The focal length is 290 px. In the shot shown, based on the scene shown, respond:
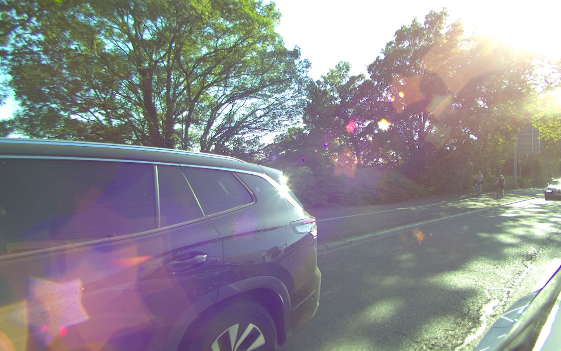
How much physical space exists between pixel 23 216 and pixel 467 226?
9755mm

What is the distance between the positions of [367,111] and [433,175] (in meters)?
6.39

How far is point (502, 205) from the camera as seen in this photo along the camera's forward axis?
48.0 ft

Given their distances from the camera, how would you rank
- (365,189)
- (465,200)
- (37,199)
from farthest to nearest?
(465,200), (365,189), (37,199)

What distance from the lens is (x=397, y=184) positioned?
613 inches

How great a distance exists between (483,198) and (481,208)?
229 inches

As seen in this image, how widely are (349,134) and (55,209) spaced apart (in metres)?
21.3

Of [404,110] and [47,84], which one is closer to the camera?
[47,84]

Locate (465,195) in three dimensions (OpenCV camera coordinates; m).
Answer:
(13.25, 1.55, 20.31)

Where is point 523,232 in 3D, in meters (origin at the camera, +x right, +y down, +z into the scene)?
(6.39, 1.51, 7.51)

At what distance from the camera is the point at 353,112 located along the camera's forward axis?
2125cm

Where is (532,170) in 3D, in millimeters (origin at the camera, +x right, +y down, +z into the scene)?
(49661, -398, 56308)

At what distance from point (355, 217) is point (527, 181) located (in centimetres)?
4359

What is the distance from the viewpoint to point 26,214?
2342 millimetres

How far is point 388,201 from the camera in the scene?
49.9ft

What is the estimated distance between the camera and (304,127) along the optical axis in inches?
602

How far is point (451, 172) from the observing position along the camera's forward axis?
21.2m

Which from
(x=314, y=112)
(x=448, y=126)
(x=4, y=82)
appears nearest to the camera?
(x=4, y=82)

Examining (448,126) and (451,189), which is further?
(451,189)

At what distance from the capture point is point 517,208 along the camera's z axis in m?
12.9

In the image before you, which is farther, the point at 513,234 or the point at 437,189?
the point at 437,189

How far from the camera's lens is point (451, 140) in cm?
2380

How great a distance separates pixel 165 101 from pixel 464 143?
2027 centimetres
